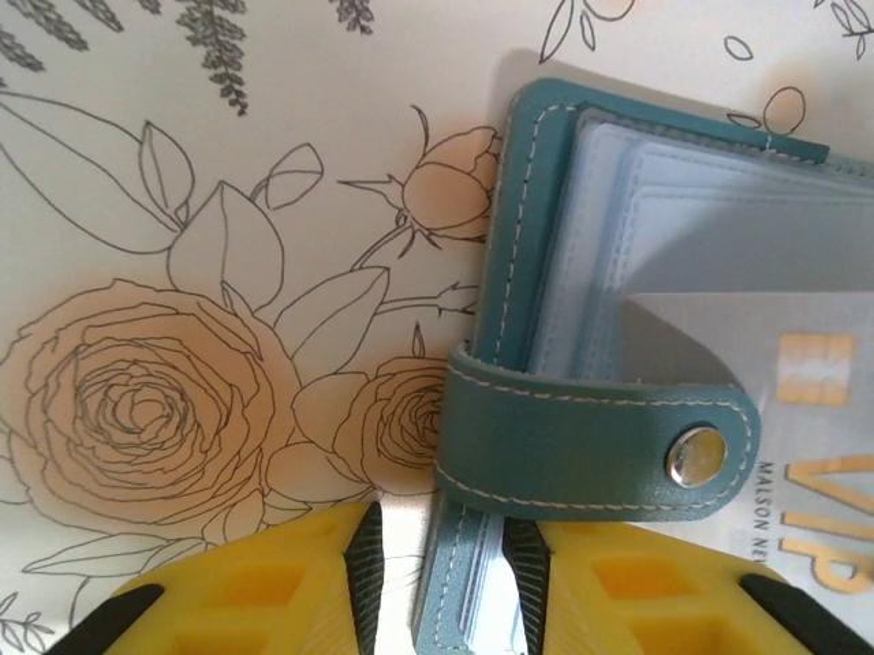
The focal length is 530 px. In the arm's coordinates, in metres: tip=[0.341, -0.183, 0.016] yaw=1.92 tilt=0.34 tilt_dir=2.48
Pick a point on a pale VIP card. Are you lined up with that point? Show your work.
Pale VIP card: at (796, 351)
Going straight down, the gripper lands at: (451, 522)
Gap right in the image ~ 0.056 m
Gap up in the image ~ 0.030 m
Image right, in the arm's axes = (cos(yaw), sin(yaw)) = (cos(1.92), sin(1.92)) = (-0.342, 0.940)
Image up, in the arm's axes = (-sin(yaw), cos(yaw)) = (-0.940, -0.342)
Move = gap right * image right + gap up * image up = 0.056 * (-0.342, 0.940) + 0.030 * (-0.940, -0.342) = (-0.047, 0.042) m
Goal = tip + move = (0.341, -0.183) + (-0.047, 0.042) = (0.294, -0.141) m
Length of the move = sqrt((-0.047)**2 + 0.042**2) = 0.063 m
Lined up (within 0.02 m)? 0.063 >= 0.02, so no
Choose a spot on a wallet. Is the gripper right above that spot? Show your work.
Wallet: at (630, 198)
Going straight down, the gripper lands at: (451, 522)
Gap right in the image ~ 0.027 m
Gap up in the image ~ 0.055 m
Image right, in the arm's axes = (cos(yaw), sin(yaw)) = (cos(1.92), sin(1.92)) = (-0.342, 0.940)
Image up, in the arm's axes = (-sin(yaw), cos(yaw)) = (-0.940, -0.342)
Move = gap right * image right + gap up * image up = 0.027 * (-0.342, 0.940) + 0.055 * (-0.940, -0.342) = (-0.061, 0.007) m
Goal = tip + move = (0.341, -0.183) + (-0.061, 0.007) = (0.280, -0.176) m
Length of the move = sqrt((-0.061)**2 + 0.007**2) = 0.061 m
Lined up (within 0.02 m)? 0.061 >= 0.02, so no
